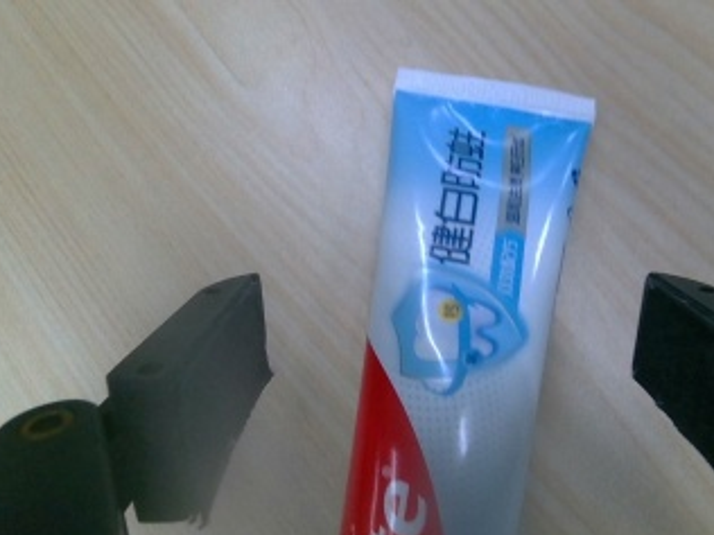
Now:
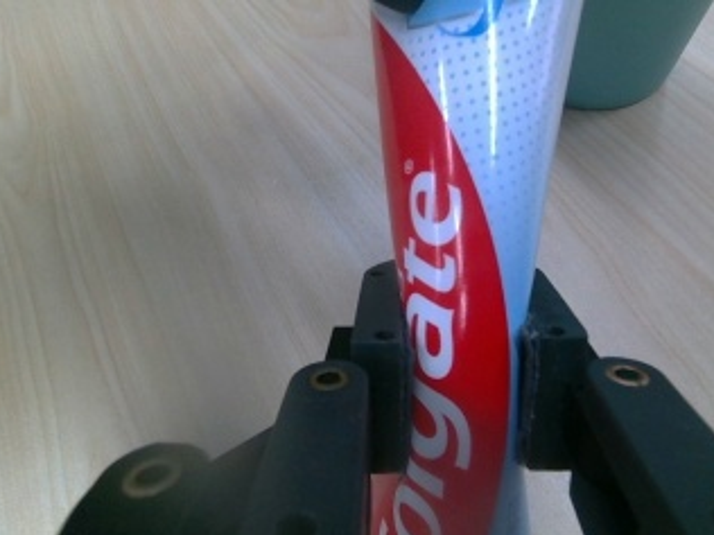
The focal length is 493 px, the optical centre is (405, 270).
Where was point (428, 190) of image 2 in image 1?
moved
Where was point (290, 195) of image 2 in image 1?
out of view
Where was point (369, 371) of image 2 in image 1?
on the gripper
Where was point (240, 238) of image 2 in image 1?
out of view
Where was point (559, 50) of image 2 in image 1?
moved
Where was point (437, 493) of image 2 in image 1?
out of view
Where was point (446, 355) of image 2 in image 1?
out of view
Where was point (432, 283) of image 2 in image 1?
out of view
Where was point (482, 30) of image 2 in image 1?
moved
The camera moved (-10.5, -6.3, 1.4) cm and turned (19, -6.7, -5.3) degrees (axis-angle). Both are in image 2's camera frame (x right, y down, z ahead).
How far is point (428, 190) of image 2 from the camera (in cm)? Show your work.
Match in image 1: it moved, so can't triangulate
Depth by eye ≈ 7.5 cm
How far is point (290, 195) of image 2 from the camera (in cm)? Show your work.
Match in image 1: out of view, so can't triangulate
Depth by eye ≈ 22.1 cm
